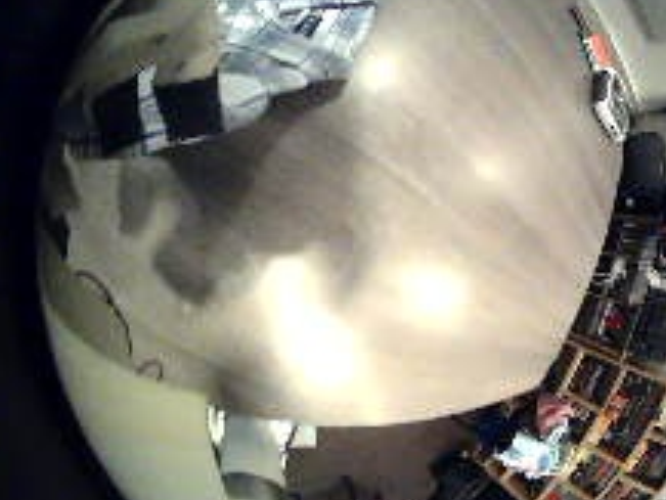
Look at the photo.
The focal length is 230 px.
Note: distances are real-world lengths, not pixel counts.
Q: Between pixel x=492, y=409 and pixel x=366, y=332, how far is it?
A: 81.0 inches
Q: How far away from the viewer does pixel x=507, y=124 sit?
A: 8.7 inches
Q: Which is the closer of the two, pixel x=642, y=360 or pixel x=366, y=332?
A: pixel x=366, y=332
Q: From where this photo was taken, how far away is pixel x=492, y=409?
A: 54.4 inches
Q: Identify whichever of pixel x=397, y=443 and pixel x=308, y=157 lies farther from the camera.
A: pixel x=397, y=443
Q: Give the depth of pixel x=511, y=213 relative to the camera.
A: 9.8 inches
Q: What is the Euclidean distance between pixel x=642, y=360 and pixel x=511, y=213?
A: 79.3 inches
